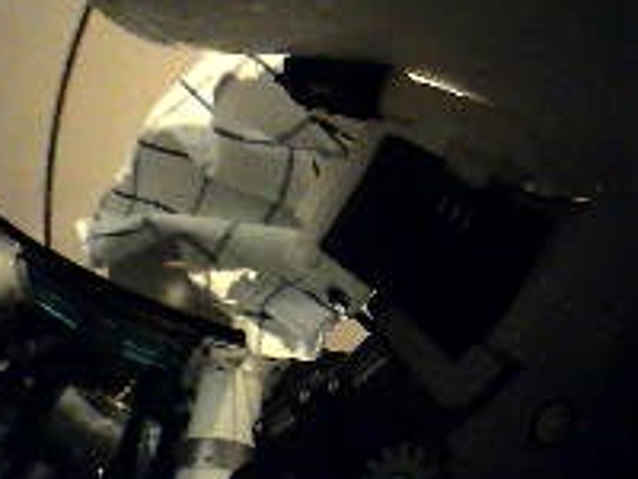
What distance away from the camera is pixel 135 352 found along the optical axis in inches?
12.63

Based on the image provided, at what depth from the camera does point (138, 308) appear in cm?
28.9

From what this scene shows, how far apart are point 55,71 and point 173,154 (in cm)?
19.2

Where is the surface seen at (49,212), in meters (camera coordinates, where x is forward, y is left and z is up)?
(0.161, 0.297, 0.012)

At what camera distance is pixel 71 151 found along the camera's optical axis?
14.4cm

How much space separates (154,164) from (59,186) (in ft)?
0.495

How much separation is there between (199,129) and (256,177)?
52 mm

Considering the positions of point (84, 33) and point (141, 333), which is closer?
point (84, 33)

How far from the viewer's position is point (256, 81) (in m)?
0.123

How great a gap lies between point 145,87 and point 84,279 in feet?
1.008

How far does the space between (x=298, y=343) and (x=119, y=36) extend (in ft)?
1.001

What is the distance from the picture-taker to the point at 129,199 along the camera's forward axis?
15.4 cm

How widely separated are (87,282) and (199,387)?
0.771 ft

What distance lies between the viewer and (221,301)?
0.624 feet

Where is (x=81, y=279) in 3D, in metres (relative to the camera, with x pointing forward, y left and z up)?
(0.254, 0.346, -0.083)

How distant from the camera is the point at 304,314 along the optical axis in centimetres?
17.1

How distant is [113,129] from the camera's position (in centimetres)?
14.7

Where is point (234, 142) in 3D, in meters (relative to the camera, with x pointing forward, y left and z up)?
(0.133, 0.051, 0.059)

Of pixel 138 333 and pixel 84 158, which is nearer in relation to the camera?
pixel 84 158

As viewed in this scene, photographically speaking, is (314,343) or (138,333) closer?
(314,343)

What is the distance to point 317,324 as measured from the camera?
16.9 centimetres
